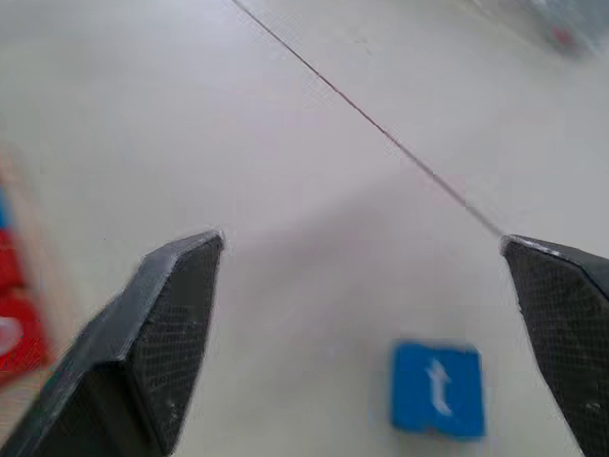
Query: Quick sanity check: the spot at (198,247) more than 50 mm out from the camera?
1) Yes 2) No
Result: 1) Yes
Query: Of the spot at (588,256) and the spot at (477,212), which is a longer way from the camera?
1) the spot at (477,212) 2) the spot at (588,256)
Result: 1) the spot at (477,212)
Query: The spot at (385,174) — depth?
1) 343 mm 2) 107 mm 3) 191 mm
Result: 3) 191 mm
Query: Could you figure out which of the spot at (582,411) and the spot at (453,372) is farther away?
1) the spot at (453,372) 2) the spot at (582,411)
Result: 1) the spot at (453,372)
Query: Could you check if the spot at (149,398) is closer to the camera than 84 mm?
1) Yes 2) No
Result: 1) Yes
Query: Let me check the distance from the spot at (477,212) to the spot at (385,174).
1) 22 mm 2) 44 mm
Result: 2) 44 mm
Query: What distance is there between the spot at (198,247) and the spot at (582,411)?
1) 43 mm 2) 140 mm 3) 78 mm
Result: 3) 78 mm
